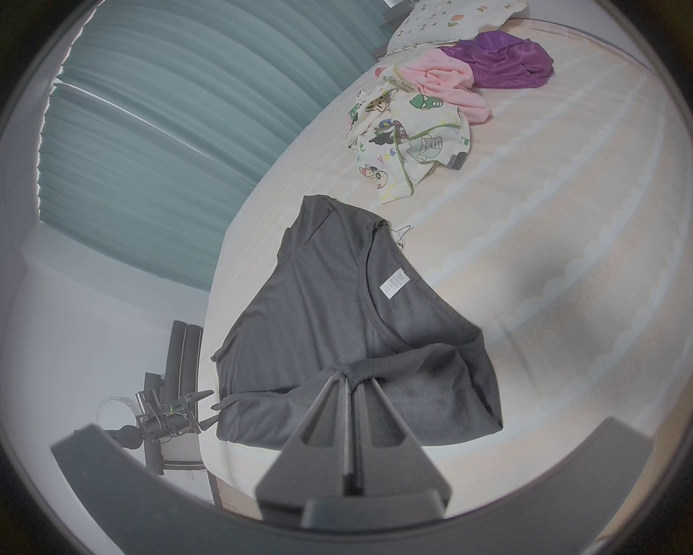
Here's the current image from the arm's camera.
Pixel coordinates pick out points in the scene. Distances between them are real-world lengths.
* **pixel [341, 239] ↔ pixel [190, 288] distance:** 266 centimetres.
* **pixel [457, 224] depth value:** 18 centimetres.
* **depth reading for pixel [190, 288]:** 200 centimetres.
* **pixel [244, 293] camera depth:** 53 centimetres.
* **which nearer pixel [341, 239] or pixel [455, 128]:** Pixel [455, 128].
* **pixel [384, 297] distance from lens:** 20 centimetres.
